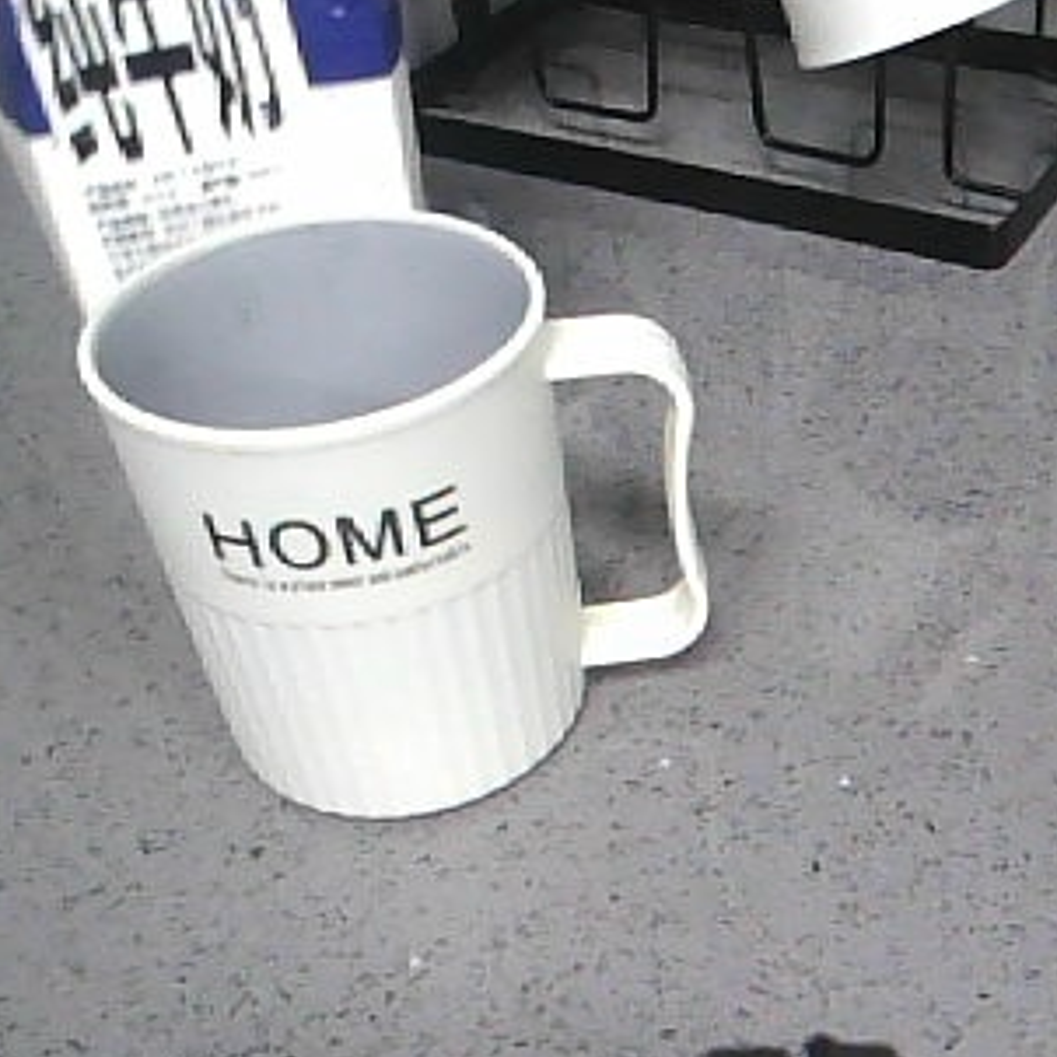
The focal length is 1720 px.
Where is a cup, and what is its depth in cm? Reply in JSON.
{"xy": [372, 519], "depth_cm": 30.0}
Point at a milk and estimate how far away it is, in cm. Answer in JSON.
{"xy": [176, 99], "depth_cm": 36.6}
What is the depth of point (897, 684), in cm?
38.2
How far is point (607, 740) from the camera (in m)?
0.372
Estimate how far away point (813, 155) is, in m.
0.550
